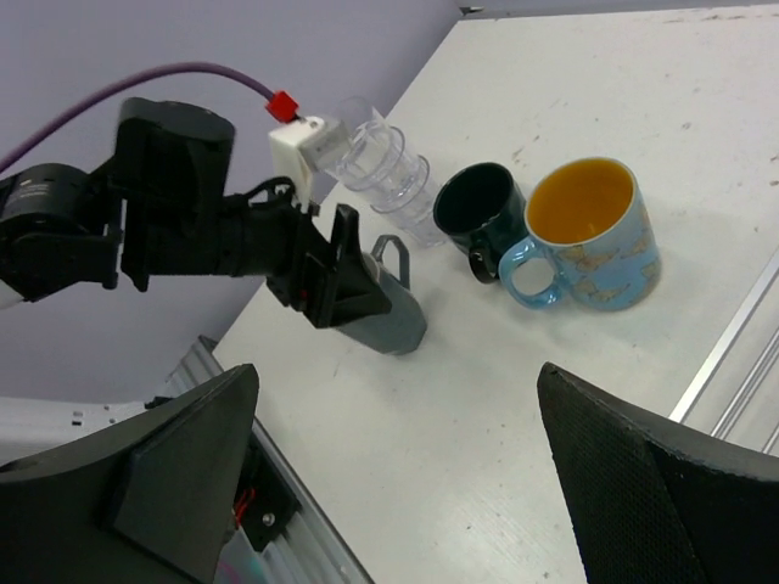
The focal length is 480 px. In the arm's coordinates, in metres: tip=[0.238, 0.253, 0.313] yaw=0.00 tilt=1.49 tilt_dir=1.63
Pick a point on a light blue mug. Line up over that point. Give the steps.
Light blue mug: at (588, 224)
Spot straight below the gripper: (621, 512)
Error right in the picture ≈ 0.041 m (measured in the arm's xy plane; from this camera angle, the point appears left of the landing spot)
Error up in the picture ≈ 0.215 m
Picture right, in the arm's axes = (cos(yaw), sin(yaw)) = (cos(0.00), sin(0.00)) = (1.000, 0.000)
Picture up, in the arm's axes = (-sin(yaw), cos(yaw)) = (0.000, 1.000)
Move = error right · picture right + error up · picture up = 0.041 · (1.000, 0.000) + 0.215 · (0.000, 1.000) = (0.041, 0.215) m
Target = tip + move = (0.238, 0.253) + (0.041, 0.215) = (0.279, 0.468) m
Length of the move = √(0.041² + 0.215²) = 0.219 m
Lined up before moving (within 0.02 m)? 0.219 ≥ 0.02, so no
